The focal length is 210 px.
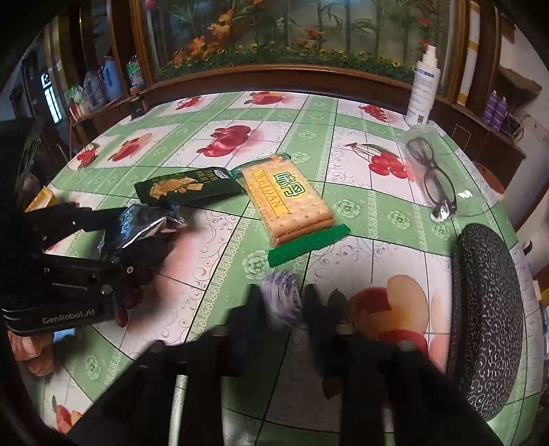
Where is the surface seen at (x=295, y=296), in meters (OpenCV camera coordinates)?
(0.009, 0.034, 0.116)

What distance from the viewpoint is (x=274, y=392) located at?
93mm

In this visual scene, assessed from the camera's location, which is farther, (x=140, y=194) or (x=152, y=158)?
(x=152, y=158)

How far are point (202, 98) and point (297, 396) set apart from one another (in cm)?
54.6

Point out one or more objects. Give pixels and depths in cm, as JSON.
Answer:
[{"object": "small candy", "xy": [280, 295], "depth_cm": 11.4}]

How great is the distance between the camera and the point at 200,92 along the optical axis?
0.951 metres

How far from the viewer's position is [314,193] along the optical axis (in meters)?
0.156

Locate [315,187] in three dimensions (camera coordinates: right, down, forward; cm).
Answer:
(3.2, -4.4, 18.7)

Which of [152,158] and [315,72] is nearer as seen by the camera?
[152,158]

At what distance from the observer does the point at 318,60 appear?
0.768 metres

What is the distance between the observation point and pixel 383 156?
0.733 ft

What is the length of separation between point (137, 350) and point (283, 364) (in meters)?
0.099

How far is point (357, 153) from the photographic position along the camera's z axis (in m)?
0.223

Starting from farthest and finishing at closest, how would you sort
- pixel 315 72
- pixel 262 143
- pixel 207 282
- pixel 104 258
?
pixel 315 72 > pixel 262 143 > pixel 207 282 > pixel 104 258

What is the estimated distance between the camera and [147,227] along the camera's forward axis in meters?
0.125

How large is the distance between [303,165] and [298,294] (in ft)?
0.468

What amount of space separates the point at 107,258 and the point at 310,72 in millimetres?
1097

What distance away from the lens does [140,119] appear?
38.1 cm
